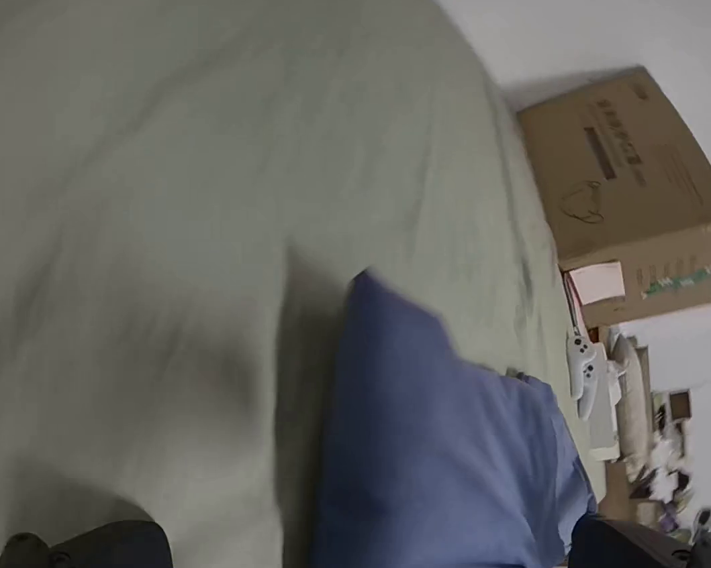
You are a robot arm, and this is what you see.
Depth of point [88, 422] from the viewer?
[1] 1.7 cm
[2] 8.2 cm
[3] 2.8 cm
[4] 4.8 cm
2
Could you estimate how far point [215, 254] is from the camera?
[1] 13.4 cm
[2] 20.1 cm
1
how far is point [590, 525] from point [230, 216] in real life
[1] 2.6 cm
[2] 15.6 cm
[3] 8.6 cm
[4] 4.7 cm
2
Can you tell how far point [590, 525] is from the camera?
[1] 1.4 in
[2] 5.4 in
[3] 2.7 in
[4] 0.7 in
3
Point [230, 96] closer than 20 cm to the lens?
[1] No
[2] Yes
2
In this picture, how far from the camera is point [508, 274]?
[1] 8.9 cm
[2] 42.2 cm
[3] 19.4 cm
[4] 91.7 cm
2
